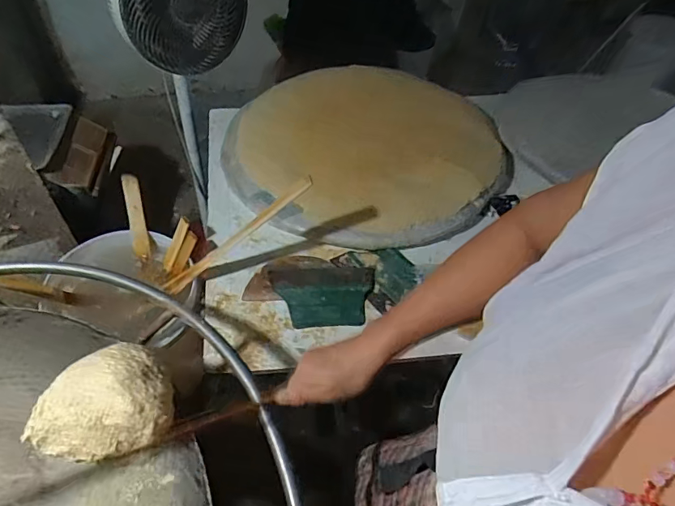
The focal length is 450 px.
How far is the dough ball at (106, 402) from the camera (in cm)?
49.8
